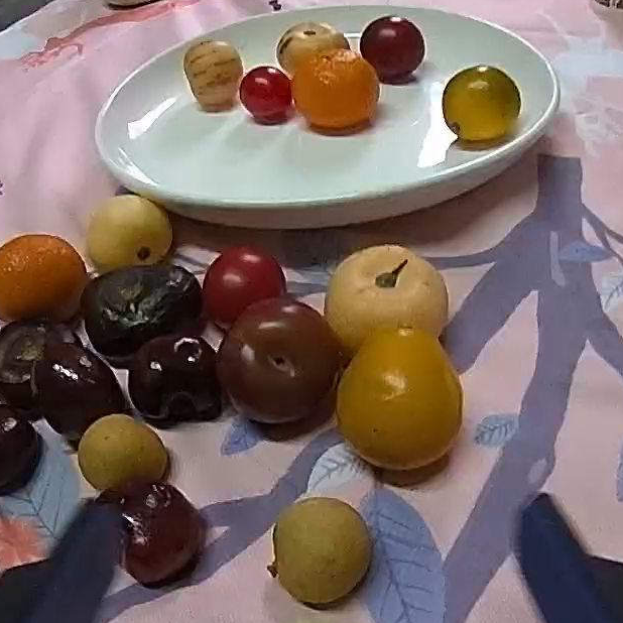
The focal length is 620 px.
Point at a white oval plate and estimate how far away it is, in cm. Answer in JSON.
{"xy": [224, 166], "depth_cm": 31.7}
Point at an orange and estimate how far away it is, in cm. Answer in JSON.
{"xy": [33, 276], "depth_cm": 23.2}
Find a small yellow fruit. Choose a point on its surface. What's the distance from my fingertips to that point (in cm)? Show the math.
Where the fingertips would meet: at (324, 513), depth ≈ 12.9 cm
Small yellow fruit: at (319, 539), depth ≈ 15.6 cm
Ahead = object depth − fingertip depth = 15.6 − 12.9 = 2.7 cm
Right of the fingertips ≈ -0.1 cm
Down from the fingertips ≈ 1.5 cm
Straight-line distance = √(ahead² + right² + down²) = √(2.7² + (-0.1)² + 1.5²) = 3.1 cm
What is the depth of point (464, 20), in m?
0.367
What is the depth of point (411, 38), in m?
0.345
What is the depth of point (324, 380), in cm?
19.4
